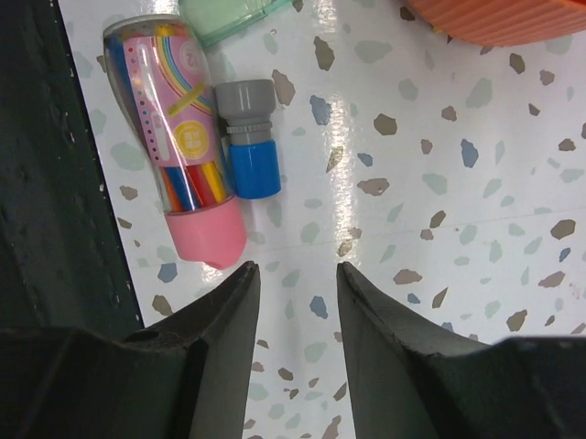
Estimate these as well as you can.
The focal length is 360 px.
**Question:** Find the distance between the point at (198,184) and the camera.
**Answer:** 0.190 metres

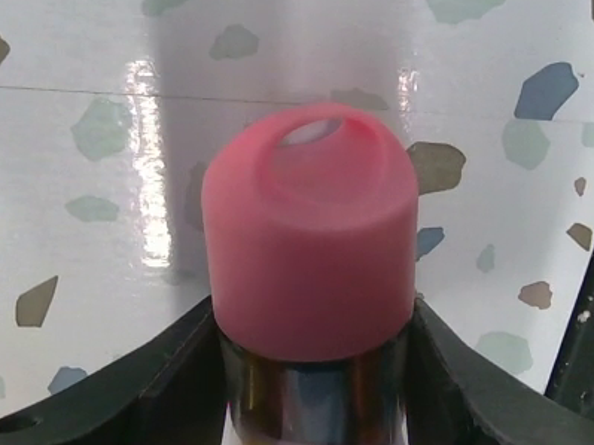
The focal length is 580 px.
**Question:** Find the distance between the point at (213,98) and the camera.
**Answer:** 0.127 metres

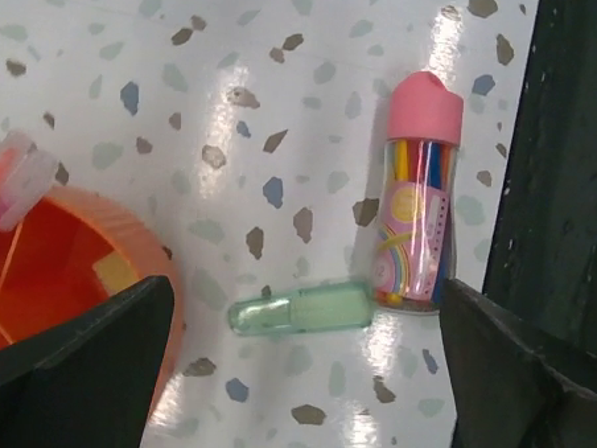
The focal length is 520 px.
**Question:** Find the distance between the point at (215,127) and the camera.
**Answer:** 0.312 metres

